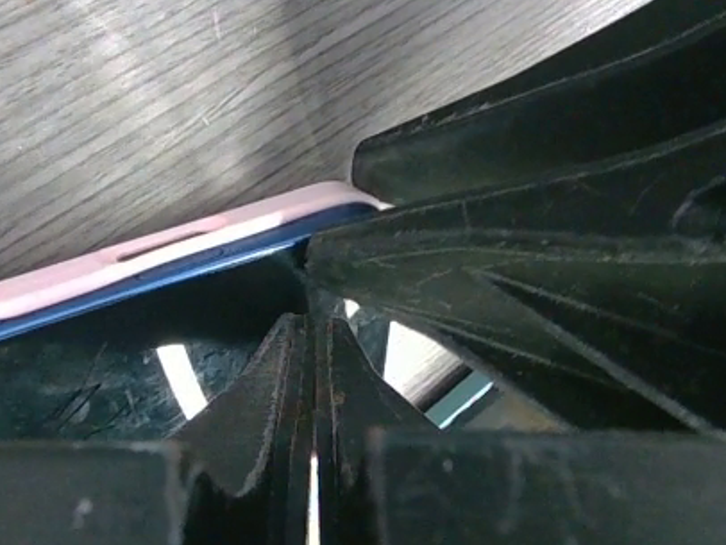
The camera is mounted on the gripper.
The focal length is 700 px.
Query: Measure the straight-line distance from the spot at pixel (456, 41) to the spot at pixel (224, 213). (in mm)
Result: 69 millimetres.
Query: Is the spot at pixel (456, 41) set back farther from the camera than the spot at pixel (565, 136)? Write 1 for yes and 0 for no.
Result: 1
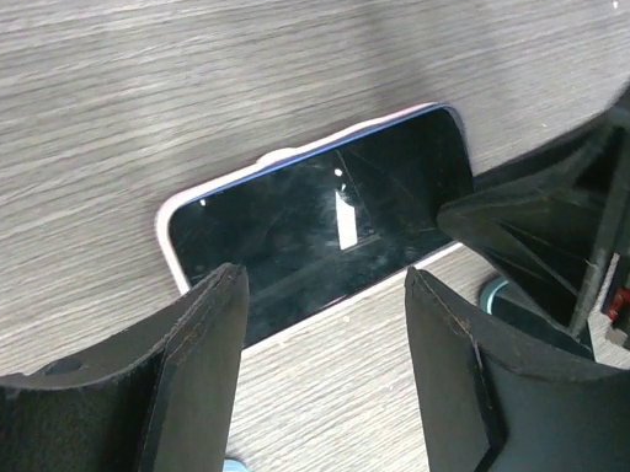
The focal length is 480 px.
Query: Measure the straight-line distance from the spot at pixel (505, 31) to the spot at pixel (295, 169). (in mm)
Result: 144 millimetres.
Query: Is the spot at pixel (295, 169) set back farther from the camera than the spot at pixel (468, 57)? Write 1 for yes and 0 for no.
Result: 0
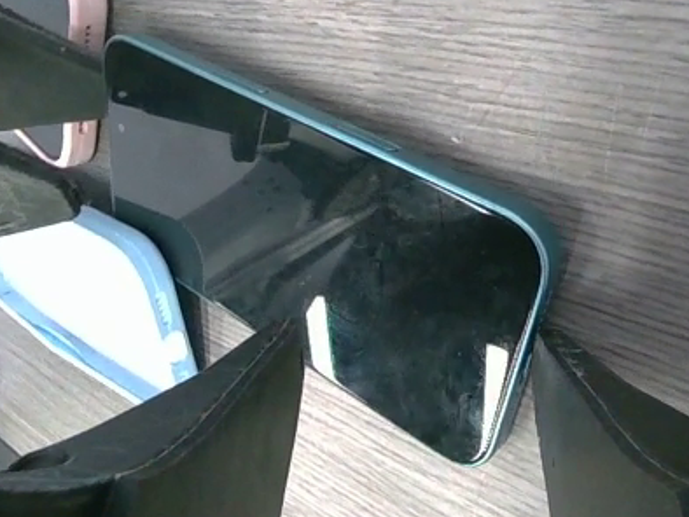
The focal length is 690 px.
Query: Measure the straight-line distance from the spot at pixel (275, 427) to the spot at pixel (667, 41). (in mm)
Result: 98 millimetres.
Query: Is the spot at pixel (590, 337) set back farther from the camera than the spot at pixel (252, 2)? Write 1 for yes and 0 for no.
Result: 0
